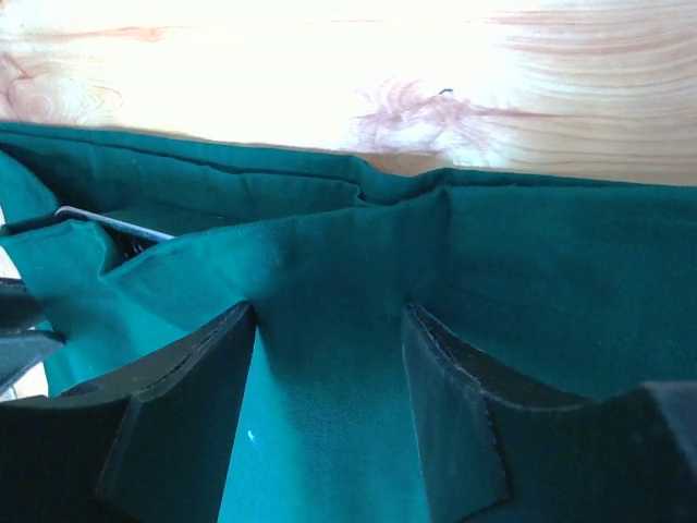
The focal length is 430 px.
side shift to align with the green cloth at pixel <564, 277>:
right by 6.8 cm
